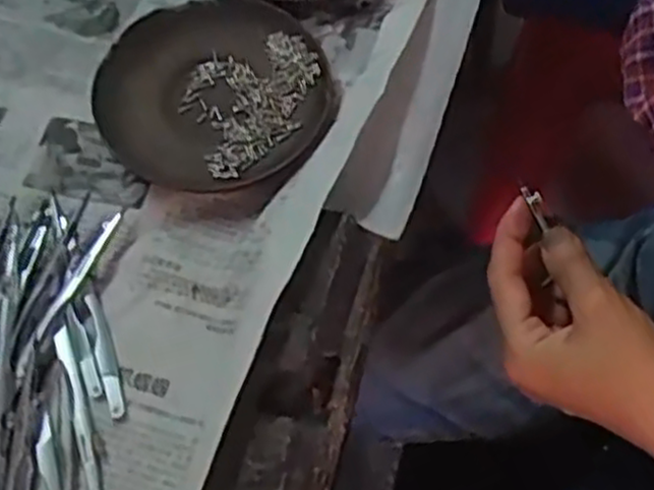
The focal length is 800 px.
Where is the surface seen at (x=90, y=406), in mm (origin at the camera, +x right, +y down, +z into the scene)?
(-103, 70, 369)

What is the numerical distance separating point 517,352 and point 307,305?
0.097 meters

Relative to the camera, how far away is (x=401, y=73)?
0.418 m

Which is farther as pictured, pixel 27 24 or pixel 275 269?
pixel 27 24

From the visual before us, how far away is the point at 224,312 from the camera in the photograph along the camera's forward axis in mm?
378

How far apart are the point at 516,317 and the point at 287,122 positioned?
15.1 centimetres

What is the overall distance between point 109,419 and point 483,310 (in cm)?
20.2

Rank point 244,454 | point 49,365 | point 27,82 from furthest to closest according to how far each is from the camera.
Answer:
point 27,82 > point 49,365 > point 244,454

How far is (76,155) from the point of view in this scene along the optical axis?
0.412m

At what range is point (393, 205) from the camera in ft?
1.315

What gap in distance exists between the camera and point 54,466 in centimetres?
36.0

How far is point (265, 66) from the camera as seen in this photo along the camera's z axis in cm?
42.3

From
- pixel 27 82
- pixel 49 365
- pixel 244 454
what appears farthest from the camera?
pixel 27 82

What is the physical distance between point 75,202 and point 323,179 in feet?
0.405

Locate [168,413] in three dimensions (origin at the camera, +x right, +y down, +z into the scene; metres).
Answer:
(-0.069, 0.073, 0.366)

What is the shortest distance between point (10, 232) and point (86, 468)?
0.112 metres

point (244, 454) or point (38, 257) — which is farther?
point (38, 257)

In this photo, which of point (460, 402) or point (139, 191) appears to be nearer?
point (139, 191)

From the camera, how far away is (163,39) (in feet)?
1.364

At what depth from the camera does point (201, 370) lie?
36.8cm

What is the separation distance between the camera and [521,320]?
1.193 ft

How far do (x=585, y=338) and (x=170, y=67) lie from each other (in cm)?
24.3

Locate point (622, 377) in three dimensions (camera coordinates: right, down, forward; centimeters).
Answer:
(12.6, 5.7, 33.4)
